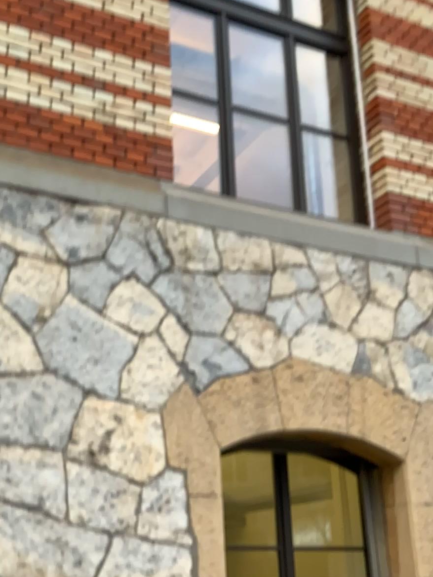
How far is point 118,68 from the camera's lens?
16.4 ft

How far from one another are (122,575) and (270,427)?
48.2 inches

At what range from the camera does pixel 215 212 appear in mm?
4876

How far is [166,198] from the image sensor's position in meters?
4.74

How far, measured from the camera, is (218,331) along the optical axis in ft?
15.1

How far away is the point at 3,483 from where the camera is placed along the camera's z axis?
3688mm

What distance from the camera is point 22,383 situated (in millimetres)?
3903

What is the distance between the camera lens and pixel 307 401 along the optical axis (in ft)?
15.5

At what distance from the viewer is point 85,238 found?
4.35m

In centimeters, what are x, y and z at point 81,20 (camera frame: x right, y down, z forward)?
(-83, -164, 497)

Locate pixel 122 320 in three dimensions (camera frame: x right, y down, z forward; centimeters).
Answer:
(-51, 17, 430)

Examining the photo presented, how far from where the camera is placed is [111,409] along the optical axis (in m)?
4.10

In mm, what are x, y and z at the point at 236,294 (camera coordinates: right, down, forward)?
(122, 37, 4738)
